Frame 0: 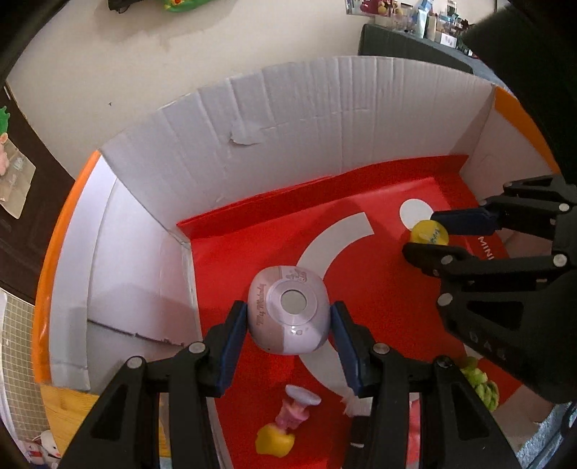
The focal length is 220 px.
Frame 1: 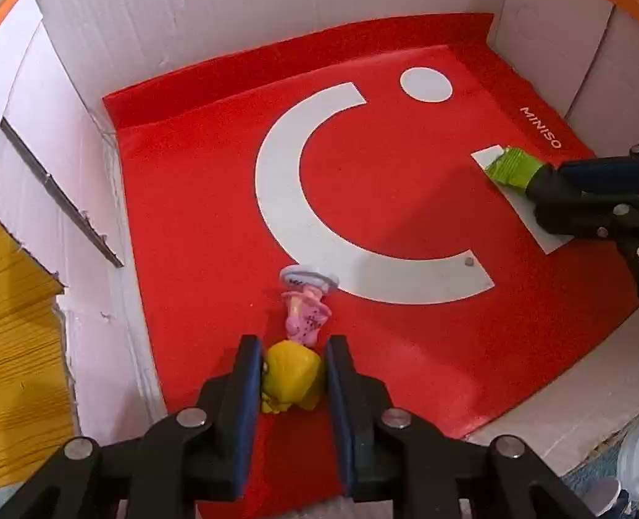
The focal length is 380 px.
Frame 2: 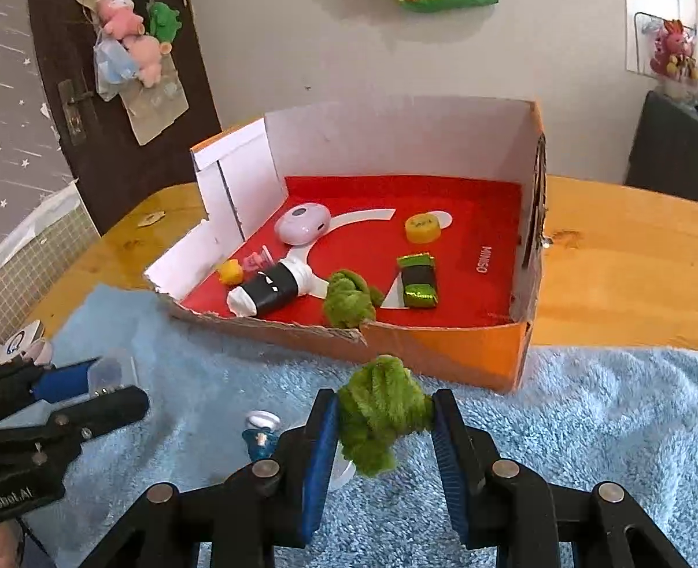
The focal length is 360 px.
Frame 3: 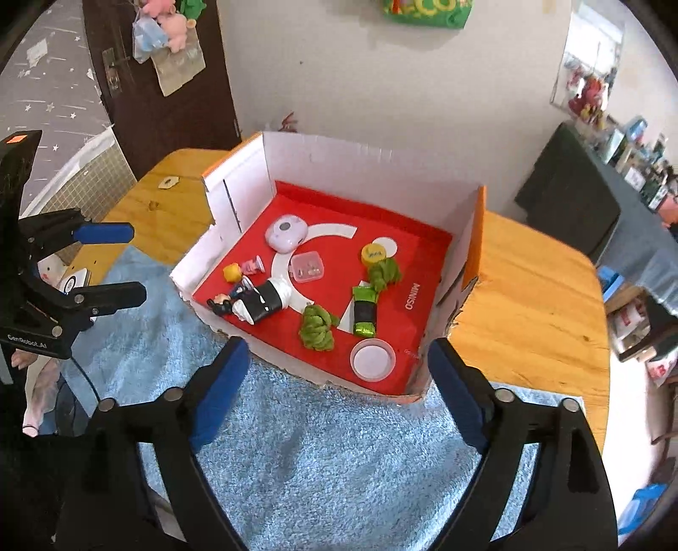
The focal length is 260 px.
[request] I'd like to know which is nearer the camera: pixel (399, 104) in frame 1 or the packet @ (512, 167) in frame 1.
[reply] The packet @ (512, 167) in frame 1.
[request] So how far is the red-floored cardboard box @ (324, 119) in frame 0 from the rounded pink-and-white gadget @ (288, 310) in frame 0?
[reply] 0.106 metres.
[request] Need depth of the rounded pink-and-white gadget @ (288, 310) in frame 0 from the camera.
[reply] 0.107 metres.
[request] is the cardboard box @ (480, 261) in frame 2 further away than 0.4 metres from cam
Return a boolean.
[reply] False
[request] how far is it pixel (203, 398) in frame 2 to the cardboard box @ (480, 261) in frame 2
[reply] 0.209 metres.
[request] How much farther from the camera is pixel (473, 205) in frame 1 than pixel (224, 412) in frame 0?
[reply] 0.053 metres.
